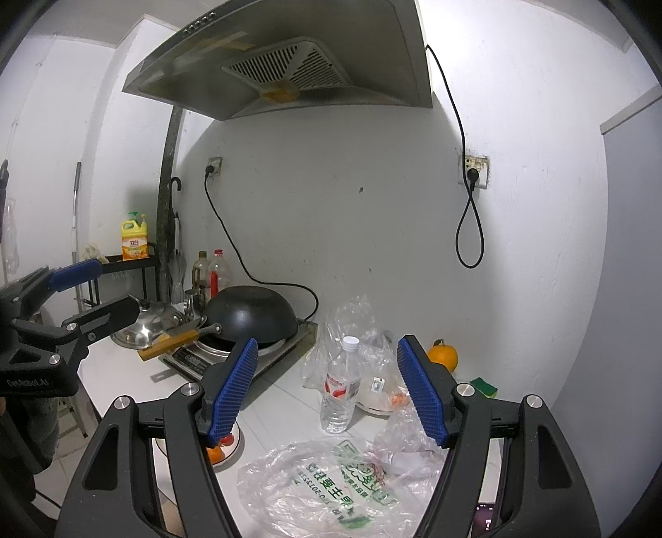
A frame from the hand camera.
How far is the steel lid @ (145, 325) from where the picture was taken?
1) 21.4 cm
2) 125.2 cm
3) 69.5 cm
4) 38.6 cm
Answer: 3
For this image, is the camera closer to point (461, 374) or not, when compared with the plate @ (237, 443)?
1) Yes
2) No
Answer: 2
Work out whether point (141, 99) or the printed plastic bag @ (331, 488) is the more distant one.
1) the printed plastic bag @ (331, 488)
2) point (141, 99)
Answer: 2
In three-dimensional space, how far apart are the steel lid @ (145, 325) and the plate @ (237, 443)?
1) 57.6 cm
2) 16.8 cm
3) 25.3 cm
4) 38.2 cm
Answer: 1
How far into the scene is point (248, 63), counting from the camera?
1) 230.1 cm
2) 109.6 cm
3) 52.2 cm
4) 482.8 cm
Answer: 3
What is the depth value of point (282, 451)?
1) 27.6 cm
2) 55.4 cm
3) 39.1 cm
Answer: 3
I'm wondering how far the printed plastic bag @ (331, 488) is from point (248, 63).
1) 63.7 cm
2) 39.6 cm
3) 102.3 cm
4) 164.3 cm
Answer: 3
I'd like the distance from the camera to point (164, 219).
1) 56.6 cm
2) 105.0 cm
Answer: 2
